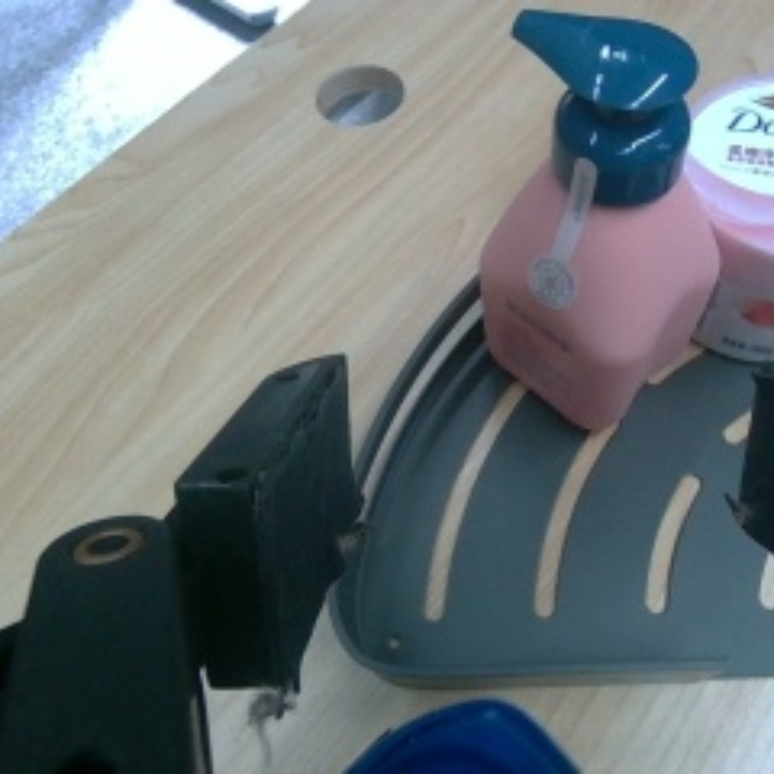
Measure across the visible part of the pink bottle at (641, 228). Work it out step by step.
Actual size ≈ 7.0 cm
Edges: (508, 210), (715, 239)
Apparent size = √((715 - 508)² + (239 - 210)²) = 209 px
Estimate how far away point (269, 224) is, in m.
0.350
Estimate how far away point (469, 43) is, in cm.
40.8
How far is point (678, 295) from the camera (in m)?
0.229
